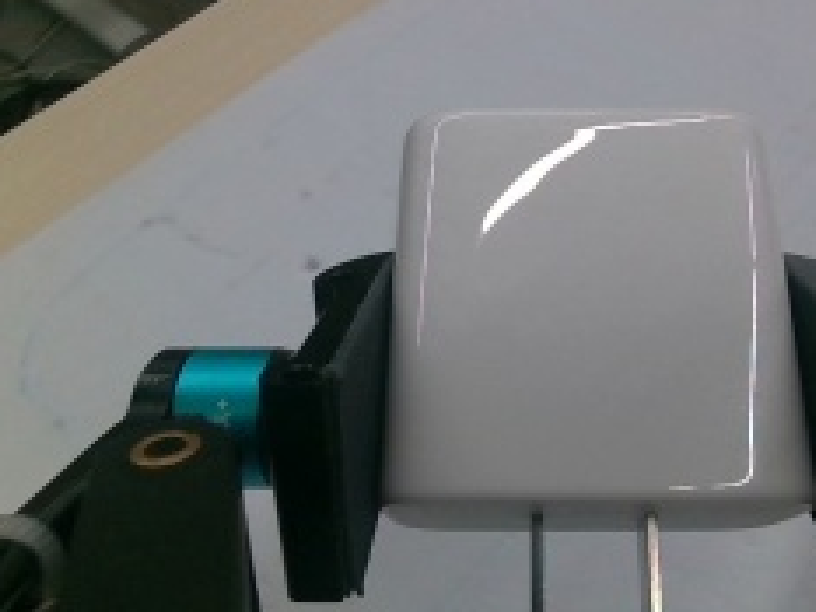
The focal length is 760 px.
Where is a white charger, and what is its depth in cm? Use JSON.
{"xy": [593, 410], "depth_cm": 8.7}
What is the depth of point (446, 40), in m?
0.318
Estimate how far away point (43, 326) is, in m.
0.256
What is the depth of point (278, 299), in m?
0.254
